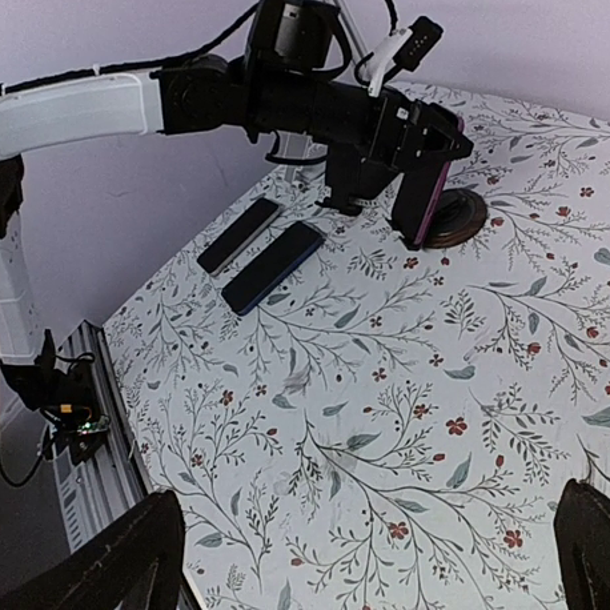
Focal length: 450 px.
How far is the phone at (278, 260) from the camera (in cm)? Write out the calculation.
Actual size ≈ 14.6 cm
Edges: (230, 305), (313, 228)
Apparent size = √((313 - 230)² + (305 - 228)²) = 113 px
Depth = focal length · actual size / apparent size = 450 · 14.6 / 113 = 58.1 cm
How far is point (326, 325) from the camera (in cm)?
48.3
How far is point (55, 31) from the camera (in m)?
0.507
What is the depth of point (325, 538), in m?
0.331
